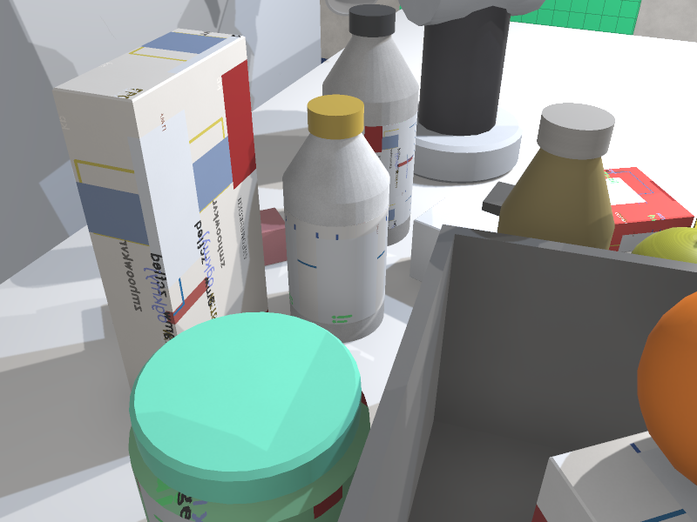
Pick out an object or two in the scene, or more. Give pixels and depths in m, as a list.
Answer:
- box [168, 185]: 0.273 m

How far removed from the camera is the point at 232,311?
0.355 metres

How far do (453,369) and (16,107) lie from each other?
495 mm

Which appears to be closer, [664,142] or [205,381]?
[205,381]

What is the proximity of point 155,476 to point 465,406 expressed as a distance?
6.79 inches

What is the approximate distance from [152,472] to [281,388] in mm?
50

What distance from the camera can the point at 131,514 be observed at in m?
0.304

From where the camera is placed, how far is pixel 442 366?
325 millimetres

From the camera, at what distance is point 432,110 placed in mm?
567

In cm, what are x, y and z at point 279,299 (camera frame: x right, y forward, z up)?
(-4.6, 43.7, -2.6)

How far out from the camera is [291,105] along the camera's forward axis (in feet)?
2.352

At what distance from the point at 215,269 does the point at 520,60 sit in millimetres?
649

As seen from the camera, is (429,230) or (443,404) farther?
(429,230)

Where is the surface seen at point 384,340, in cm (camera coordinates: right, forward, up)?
(2.2, 40.4, -4.9)

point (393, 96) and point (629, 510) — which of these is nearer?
point (629, 510)

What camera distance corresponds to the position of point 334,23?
2.978 metres

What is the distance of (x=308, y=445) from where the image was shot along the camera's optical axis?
204mm

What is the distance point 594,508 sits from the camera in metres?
0.217
